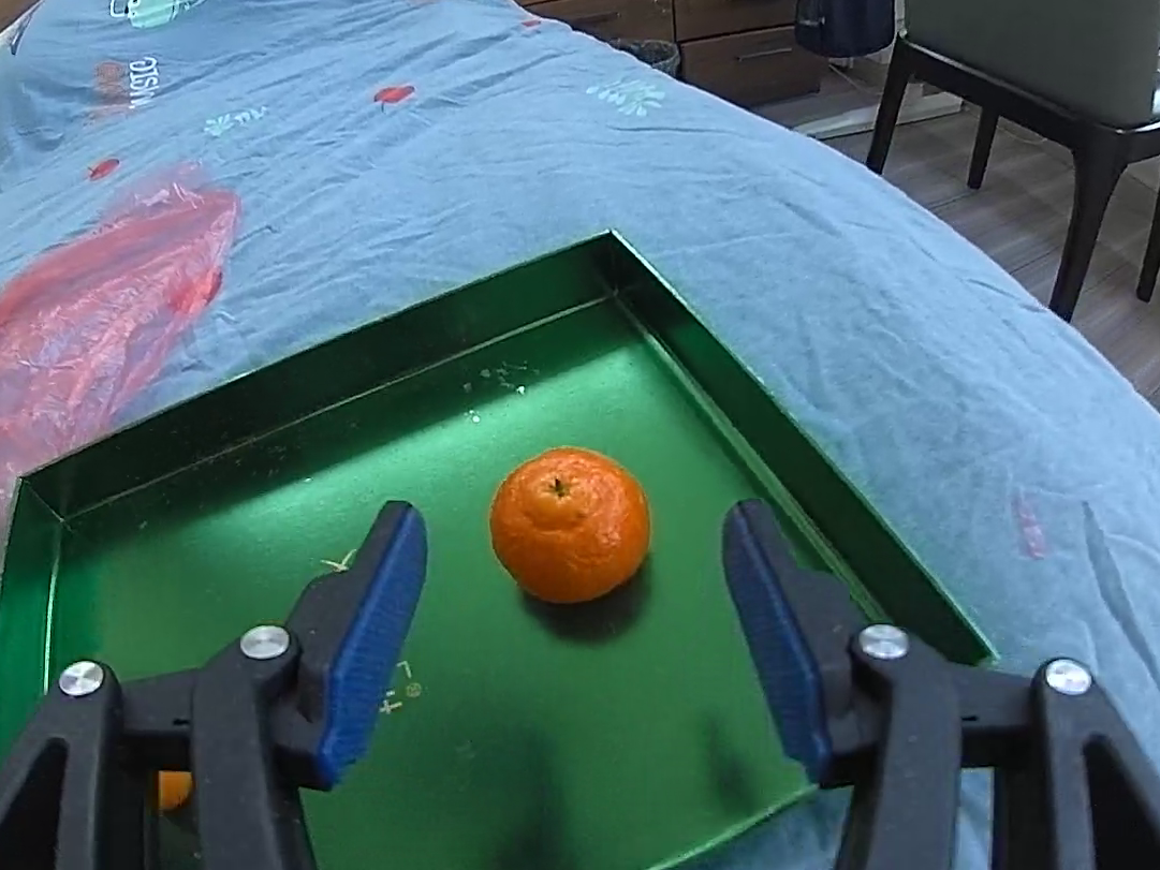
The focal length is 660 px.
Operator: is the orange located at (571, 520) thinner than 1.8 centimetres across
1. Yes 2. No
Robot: 2. No
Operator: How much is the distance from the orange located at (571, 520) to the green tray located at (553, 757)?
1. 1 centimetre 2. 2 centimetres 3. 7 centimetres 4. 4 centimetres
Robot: 3. 7 centimetres
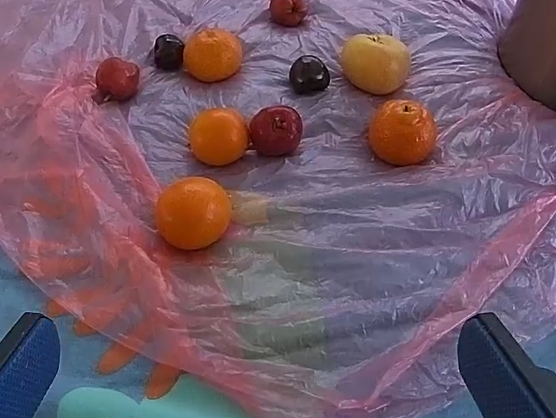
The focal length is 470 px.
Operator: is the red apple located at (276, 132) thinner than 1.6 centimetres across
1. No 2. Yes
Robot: 1. No
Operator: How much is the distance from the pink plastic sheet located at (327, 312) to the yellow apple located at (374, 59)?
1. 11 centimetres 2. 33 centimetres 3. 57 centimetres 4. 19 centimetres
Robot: 4. 19 centimetres
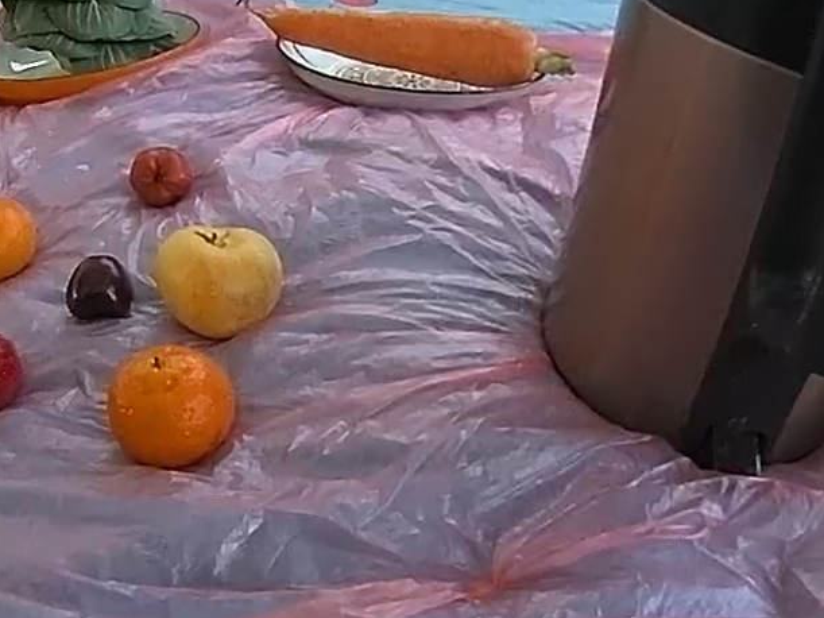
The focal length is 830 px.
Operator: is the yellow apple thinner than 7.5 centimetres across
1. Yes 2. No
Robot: 1. Yes
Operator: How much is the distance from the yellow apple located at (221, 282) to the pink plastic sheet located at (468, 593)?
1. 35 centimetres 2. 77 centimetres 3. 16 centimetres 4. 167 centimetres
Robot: 3. 16 centimetres
